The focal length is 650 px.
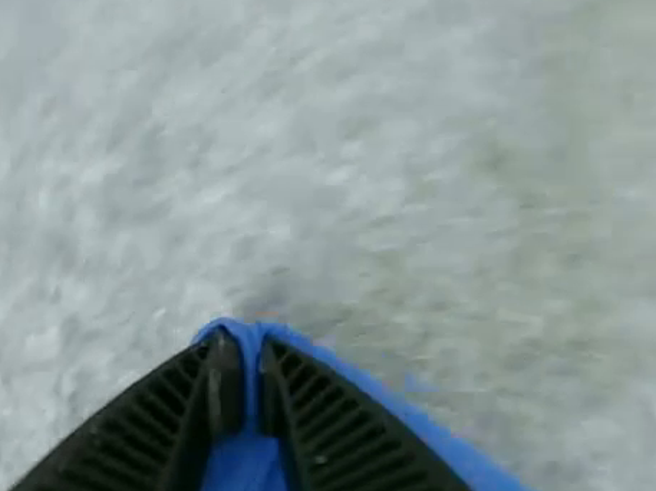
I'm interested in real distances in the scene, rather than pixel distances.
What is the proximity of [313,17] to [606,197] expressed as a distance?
0.282 feet

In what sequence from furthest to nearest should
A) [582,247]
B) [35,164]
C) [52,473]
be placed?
[582,247], [35,164], [52,473]

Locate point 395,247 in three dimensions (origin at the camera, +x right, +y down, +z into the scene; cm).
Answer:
(1.6, 0.1, 15.6)

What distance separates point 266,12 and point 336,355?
0.261ft

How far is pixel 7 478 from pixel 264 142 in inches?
3.77

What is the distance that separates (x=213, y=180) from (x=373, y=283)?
0.150ft

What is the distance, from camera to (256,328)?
5.78 inches

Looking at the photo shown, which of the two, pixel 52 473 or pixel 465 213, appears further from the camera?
pixel 465 213

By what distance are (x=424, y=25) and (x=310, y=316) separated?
70 millimetres

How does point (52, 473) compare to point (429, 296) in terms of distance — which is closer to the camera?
point (52, 473)

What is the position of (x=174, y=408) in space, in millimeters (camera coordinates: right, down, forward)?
(-26, 28, 110)

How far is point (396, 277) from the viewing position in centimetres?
15.8

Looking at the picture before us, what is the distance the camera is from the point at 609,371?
0.596ft

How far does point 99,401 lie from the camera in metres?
0.145

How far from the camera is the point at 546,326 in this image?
17.3 cm

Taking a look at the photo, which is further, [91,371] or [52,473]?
[91,371]

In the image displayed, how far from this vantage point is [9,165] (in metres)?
0.128

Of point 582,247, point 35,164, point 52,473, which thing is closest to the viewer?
point 52,473

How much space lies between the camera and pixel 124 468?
89 mm

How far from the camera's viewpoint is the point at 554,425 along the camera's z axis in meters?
0.181

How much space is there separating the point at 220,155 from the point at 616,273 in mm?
106

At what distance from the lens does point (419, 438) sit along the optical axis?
0.100m

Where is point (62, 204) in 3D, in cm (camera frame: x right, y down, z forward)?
(-5.5, -0.9, 13.3)
